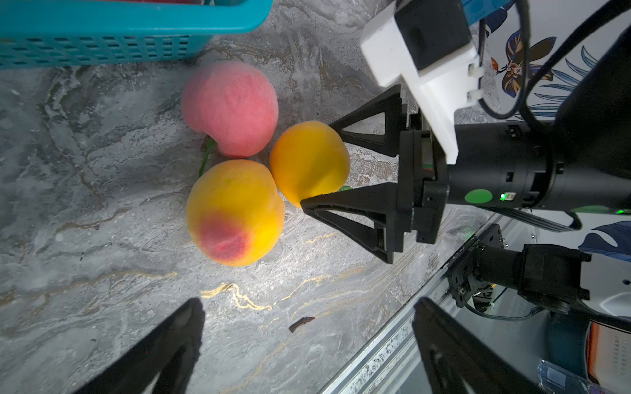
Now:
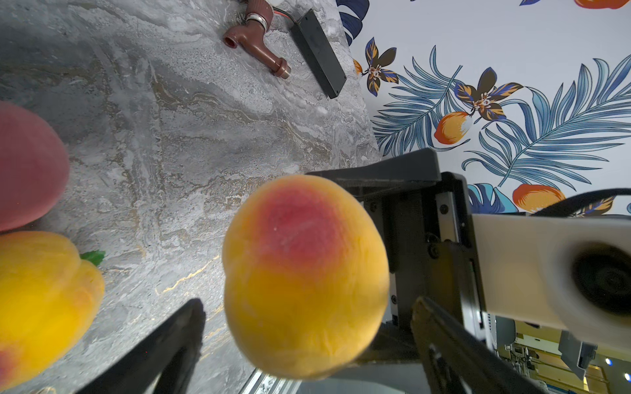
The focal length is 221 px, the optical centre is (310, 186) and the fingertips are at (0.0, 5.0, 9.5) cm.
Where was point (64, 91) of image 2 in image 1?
[269, 68]
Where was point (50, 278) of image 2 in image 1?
[269, 194]
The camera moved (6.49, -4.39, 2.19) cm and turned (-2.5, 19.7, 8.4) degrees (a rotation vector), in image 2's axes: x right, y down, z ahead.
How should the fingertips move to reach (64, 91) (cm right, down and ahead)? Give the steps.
Same point in image 1: (269, 68)
Lens distortion: small
Without the rotation = (269, 68) rotated by (2.5, -19.7, -8.4) degrees = (157, 50)
Parallax in x = 157 - 64 = 93 px
Pixels from centre = 157 - 310 = -153 px
Depth = (focal length × move right - pixels from centre × move ahead) / parallax = (221 × 6.49 - (-153) × 2.19) / 93 = (1434.29 - (-335.07)) / 93 = 1769.36 / 93 = 19.0 cm
Right of the camera ≈ -21.3 cm
Down from the camera ≈ -7.7 cm
From the fingertips = (right, down, depth) - fingertips = (-21.3, -7.7, 19.0) - (0.0, 5.0, 9.5) = (-21.3, -12.7, 9.5) cm
Between the fingers? no
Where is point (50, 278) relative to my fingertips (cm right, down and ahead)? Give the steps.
Same point in image 1: (269, 194)
Lens distortion: small
Without the rotation = (269, 194) rotated by (2.5, -19.7, -8.4) degrees = (183, 198)
Parallax in x = 183 - 50 = 133 px
Pixels from centre = 183 - 310 = -127 px
Depth = (focal length × move right - pixels from centre × move ahead) / parallax = (221 × 6.49 - (-127) × 2.19) / 133 = (1434.29 - (-278.13)) / 133 = 1712.42 / 133 = 12.9 cm
Right of the camera ≈ -15.2 cm
Down from the camera ≈ 5.1 cm
From the fingertips = (right, down, depth) - fingertips = (-15.2, 5.1, 12.9) - (0.0, 5.0, 9.5) = (-15.2, 0.1, 3.4) cm
Between the fingers? no
